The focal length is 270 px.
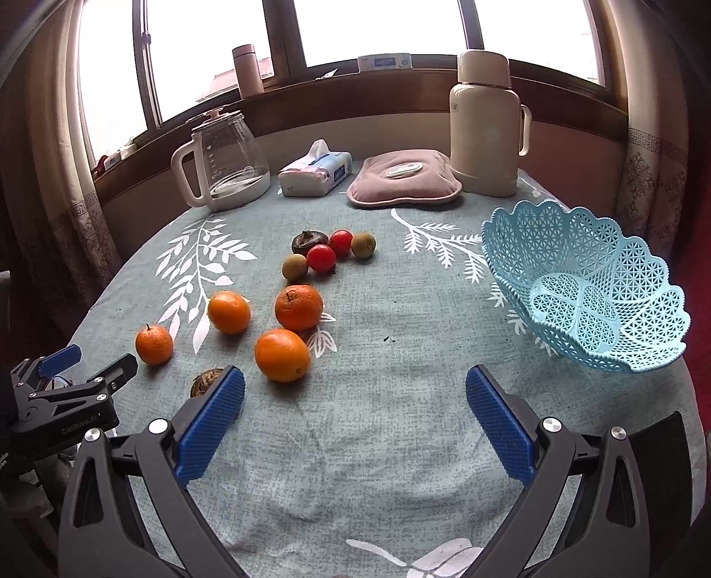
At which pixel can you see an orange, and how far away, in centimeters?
(281, 354), 17.6 centimeters

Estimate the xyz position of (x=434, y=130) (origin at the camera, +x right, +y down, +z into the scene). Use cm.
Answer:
(20.0, -39.6, 56.5)

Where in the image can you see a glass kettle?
(226, 164)

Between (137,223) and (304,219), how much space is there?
2.752 ft

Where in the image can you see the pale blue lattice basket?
(591, 285)

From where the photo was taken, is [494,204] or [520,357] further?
[494,204]

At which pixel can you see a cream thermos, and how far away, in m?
(485, 129), 0.327 m

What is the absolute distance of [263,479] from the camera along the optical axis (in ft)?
0.430

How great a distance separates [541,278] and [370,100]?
1.825 feet

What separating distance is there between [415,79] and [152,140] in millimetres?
897

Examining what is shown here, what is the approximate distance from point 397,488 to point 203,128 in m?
0.588

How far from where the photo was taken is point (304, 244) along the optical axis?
297 mm

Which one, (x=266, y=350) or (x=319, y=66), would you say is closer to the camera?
(x=266, y=350)

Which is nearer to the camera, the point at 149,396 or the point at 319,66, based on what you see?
the point at 149,396

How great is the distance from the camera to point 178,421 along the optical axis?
69 millimetres

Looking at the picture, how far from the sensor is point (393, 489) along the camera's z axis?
0.392 ft

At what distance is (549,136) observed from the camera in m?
0.509

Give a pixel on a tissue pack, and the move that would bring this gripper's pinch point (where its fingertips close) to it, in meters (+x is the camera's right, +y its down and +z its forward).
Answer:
(315,174), offset (-0.064, -0.235, 0.300)

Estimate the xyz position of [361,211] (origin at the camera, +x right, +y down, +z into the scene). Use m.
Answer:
(0.012, -0.113, 0.372)

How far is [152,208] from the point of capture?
0.726 m

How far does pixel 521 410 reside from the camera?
0.073 metres

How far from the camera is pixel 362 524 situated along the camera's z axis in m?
0.107
